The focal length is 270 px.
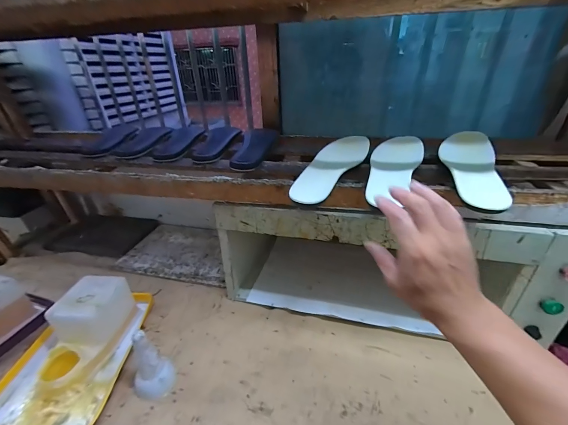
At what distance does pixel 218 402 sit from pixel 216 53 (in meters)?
1.126

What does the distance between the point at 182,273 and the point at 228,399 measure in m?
0.378

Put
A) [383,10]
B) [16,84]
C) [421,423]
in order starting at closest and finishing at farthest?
[421,423] → [383,10] → [16,84]

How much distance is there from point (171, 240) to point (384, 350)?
71.1 centimetres

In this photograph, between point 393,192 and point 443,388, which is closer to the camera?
point 393,192

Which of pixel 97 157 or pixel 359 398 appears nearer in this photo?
pixel 359 398

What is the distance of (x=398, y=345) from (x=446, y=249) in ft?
1.275

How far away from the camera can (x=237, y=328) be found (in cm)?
61.3

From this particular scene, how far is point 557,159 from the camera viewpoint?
1.700 feet

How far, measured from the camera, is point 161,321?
0.640 m

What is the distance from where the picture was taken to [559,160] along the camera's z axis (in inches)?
20.28

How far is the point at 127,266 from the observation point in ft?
2.611

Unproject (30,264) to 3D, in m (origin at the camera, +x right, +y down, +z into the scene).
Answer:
(-0.751, 0.154, 0.787)

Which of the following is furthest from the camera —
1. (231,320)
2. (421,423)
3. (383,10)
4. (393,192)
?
(231,320)

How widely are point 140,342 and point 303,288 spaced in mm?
384

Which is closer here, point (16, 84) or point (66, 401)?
point (66, 401)

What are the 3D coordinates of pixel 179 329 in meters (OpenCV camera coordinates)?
(-0.242, 0.272, 0.616)

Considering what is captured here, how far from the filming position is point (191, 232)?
0.950m

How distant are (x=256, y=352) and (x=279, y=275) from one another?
21.1cm

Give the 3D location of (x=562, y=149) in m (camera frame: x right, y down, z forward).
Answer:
(0.624, -0.143, 0.597)

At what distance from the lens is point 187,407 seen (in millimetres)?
474

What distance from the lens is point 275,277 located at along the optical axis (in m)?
0.726

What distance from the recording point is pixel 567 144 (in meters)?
0.589
